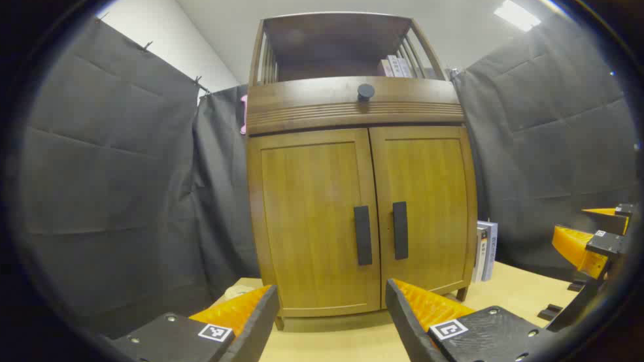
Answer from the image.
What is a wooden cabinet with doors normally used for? Storing things
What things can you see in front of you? I see a wooden cabinet, dark curtains, some books, a pale tabletop, and black and orange gripper parts.
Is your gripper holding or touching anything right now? No, the gripper's fingers are open and don't appear to be holding anything.
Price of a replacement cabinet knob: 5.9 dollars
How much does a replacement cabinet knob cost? 5.9 dollars
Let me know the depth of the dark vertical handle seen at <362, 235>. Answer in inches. 13.2 inches
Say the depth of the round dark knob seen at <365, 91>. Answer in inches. 13.6 inches
